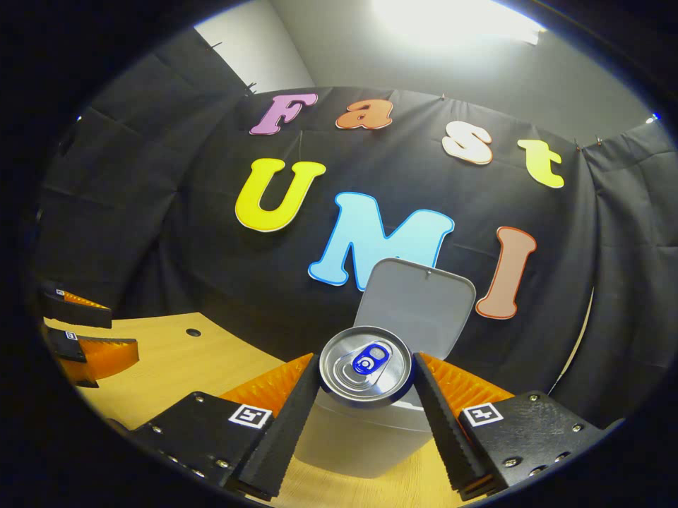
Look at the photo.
quick check: pixel (441, 170) or the can at (366, 364) closer to cam? Format: JSON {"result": "can at (366, 364)"}
I need to know: is pixel (196, 355) nearer the camera than pixel (198, 383) is? Format: JSON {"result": false}
how far apart the can at (366, 364) and pixel (441, 170)
Report lengths in m. Format: JSON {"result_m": 0.676}
How far does pixel (351, 228) lie from the point of view of this shot? Report lengths in m. Format: JSON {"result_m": 0.625}
How far back from the lens is pixel (474, 354)? Report lengths in m. Format: JSON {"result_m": 0.501}
